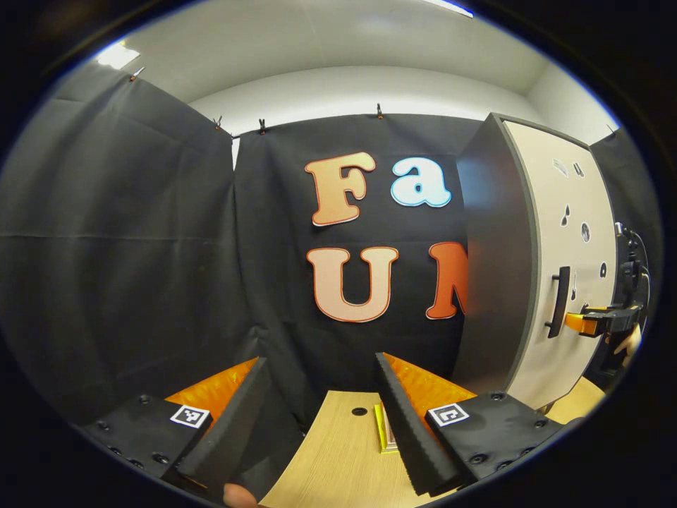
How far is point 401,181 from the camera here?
86.7 cm

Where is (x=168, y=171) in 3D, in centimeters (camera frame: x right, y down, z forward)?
(-55.7, -32.1, 54.5)

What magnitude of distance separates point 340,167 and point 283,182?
26.9 cm

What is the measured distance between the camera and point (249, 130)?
3.568 feet

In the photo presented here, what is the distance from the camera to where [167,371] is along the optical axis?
40.9 cm

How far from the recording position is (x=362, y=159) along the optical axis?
0.913 metres

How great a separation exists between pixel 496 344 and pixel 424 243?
1.685 feet

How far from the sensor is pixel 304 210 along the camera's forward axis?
928 mm

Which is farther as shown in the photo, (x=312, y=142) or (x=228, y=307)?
(x=312, y=142)

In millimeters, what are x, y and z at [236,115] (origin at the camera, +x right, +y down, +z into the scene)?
(-666, -1082, 1142)

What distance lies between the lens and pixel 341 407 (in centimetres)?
70.8

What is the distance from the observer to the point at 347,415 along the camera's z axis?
646 millimetres

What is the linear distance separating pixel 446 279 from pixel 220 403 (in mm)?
855

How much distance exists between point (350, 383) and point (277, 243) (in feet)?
2.642

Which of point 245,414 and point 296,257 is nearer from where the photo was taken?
point 245,414

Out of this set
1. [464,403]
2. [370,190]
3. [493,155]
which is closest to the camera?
[464,403]

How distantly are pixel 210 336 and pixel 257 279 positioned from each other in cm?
35.4

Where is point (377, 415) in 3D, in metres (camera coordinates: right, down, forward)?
(0.158, 0.658, 0.604)

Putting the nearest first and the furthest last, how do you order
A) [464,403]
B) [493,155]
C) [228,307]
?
1. [464,403]
2. [493,155]
3. [228,307]

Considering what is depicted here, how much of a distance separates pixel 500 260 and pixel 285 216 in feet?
2.721

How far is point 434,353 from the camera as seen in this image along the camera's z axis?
0.775 m

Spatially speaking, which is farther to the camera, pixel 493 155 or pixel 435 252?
pixel 435 252

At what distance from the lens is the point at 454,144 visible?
83.4 cm
